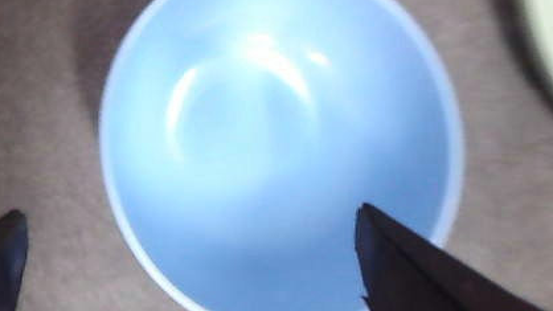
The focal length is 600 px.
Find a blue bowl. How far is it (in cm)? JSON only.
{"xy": [279, 98], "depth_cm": 26.4}
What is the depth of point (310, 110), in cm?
26.4
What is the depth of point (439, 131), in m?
0.23
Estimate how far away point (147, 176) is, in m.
0.23
